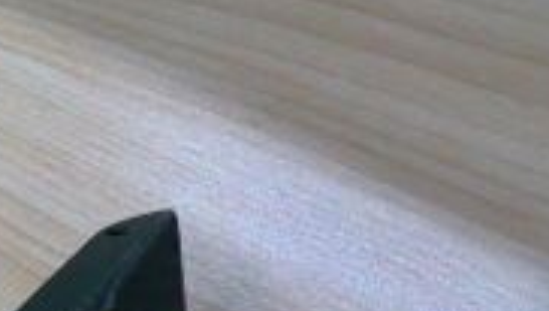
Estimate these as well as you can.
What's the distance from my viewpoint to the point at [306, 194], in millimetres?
~119 mm
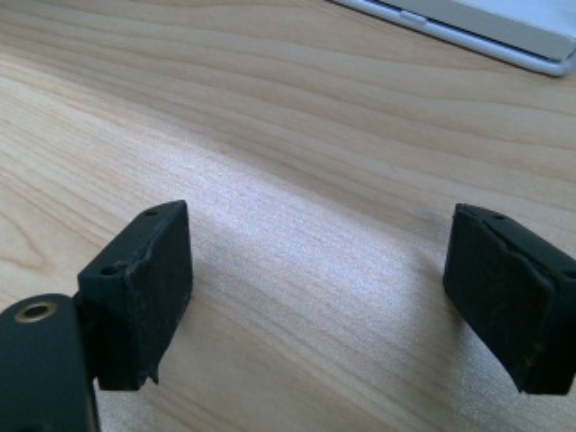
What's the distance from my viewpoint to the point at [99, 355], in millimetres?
~66 mm
